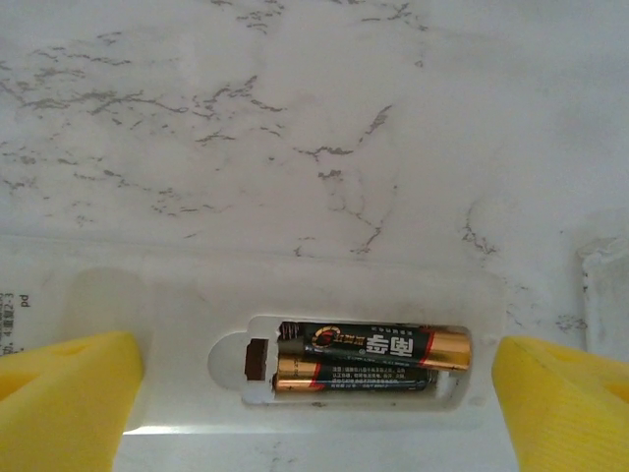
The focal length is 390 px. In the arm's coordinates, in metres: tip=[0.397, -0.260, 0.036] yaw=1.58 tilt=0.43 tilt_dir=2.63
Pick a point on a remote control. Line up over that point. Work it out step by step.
Remote control: pixel (324, 285)
Where the gripper would land: (313, 347)
Error right in the picture ~ 0.002 m
Error up in the picture ~ 0.016 m
Picture right, in the arm's axes = (cos(yaw), sin(yaw)) = (cos(1.58), sin(1.58)) = (-0.009, 1.000)
Picture up, in the arm's axes = (-sin(yaw), cos(yaw)) = (-1.000, -0.009)
Move = error right * picture right + error up * picture up = 0.002 * (-0.009, 1.000) + 0.016 * (-1.000, -0.009) = (-0.016, 0.002) m
Goal = tip + move = (0.397, -0.260) + (-0.016, 0.002) = (0.381, -0.258) m
Distance to move = sqrt((-0.016)**2 + 0.002**2) = 0.016 m
Already lined up (within 0.02 m)? 0.016 < 0.02, so yes
